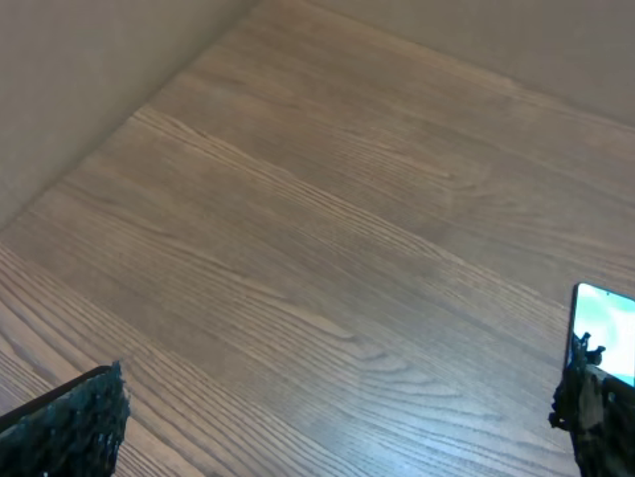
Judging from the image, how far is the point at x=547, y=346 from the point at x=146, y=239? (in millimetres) ~510 millimetres
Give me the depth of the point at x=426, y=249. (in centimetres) ~55.8 centimetres
